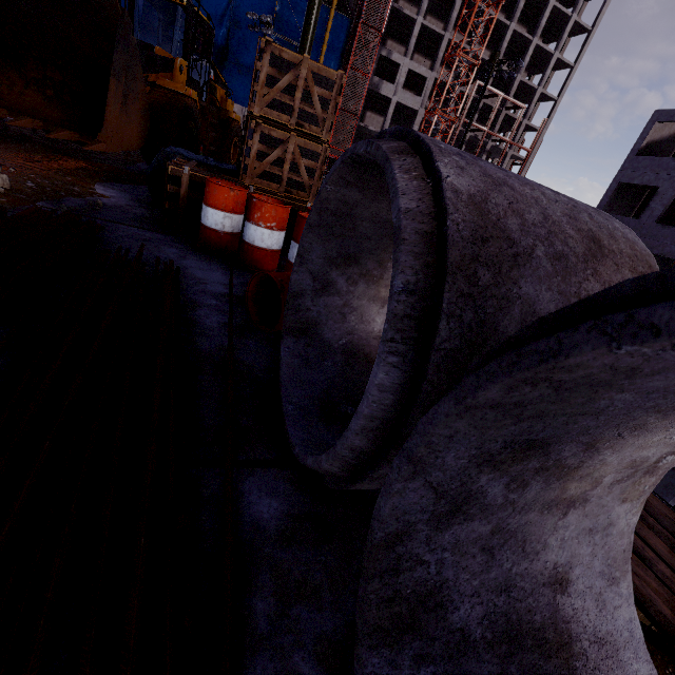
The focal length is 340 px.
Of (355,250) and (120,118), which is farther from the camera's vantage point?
(120,118)

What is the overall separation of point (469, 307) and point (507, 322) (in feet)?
0.52

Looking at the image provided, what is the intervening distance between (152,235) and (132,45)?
410 cm

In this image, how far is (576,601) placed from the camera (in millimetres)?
1243

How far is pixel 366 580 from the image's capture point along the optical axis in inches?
37.3

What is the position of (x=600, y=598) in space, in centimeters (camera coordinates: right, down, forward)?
(101, 100, 129)

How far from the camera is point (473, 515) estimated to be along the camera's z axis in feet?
3.42

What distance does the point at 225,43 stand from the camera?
34.7m

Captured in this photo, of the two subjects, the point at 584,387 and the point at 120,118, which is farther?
the point at 120,118

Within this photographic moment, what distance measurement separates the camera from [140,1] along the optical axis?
31.8 m

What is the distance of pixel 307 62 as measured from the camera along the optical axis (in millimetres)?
4652

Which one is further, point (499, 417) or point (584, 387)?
point (499, 417)

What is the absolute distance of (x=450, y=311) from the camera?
98 centimetres

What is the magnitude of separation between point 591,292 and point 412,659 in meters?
1.32

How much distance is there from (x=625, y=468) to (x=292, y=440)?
4.63 feet

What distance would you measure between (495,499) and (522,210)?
0.97 meters

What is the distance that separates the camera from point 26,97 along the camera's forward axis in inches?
266

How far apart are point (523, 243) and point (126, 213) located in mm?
5683

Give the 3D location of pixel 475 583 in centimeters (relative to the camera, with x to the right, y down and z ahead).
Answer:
(44, 79, 108)

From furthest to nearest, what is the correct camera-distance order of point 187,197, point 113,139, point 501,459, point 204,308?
point 113,139, point 187,197, point 204,308, point 501,459

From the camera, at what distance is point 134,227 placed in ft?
15.3

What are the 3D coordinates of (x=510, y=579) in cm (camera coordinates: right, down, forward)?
(59, 82, 114)

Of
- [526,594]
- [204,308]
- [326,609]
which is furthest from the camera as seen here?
[204,308]
